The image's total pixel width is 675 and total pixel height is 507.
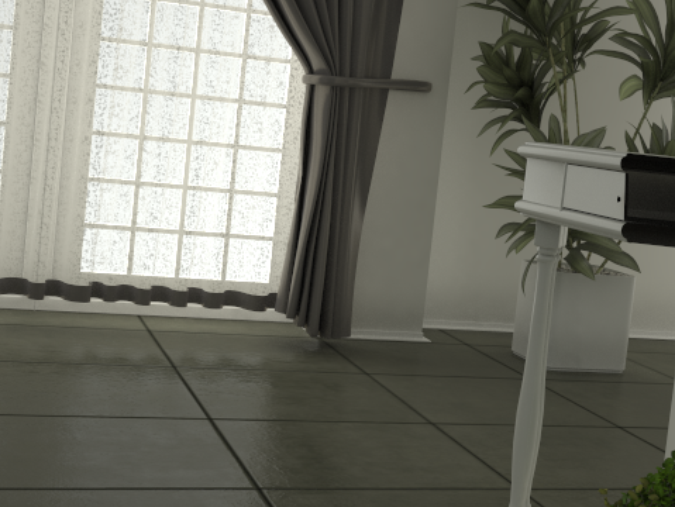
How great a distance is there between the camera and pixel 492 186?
5.06m

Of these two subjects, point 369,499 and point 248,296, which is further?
point 248,296

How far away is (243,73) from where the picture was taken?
431cm

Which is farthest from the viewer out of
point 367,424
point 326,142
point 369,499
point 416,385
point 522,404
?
point 326,142

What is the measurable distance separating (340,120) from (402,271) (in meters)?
0.71

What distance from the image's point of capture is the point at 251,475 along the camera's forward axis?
9.16 feet

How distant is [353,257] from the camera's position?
14.5 ft

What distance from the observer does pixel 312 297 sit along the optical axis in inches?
167

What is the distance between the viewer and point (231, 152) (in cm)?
434

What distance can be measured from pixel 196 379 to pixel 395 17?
149 cm

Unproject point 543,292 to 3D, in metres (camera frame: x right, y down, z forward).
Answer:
(0.29, 0.05, 1.74)

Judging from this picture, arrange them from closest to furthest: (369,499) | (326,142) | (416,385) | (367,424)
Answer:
(369,499), (367,424), (416,385), (326,142)

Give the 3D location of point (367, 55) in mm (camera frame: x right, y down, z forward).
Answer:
(103, -682, 4273)

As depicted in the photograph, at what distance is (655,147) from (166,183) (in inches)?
69.3

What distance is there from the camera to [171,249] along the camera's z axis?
440 cm

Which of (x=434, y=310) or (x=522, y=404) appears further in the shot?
(x=434, y=310)

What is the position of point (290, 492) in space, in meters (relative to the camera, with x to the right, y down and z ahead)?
(-0.10, 0.51, 2.69)

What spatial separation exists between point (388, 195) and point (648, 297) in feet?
4.66

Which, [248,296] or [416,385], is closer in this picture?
[416,385]

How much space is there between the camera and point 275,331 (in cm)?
462

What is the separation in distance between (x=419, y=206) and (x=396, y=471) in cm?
187

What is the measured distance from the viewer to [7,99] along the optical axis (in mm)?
4115

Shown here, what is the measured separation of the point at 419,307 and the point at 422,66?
0.91 metres
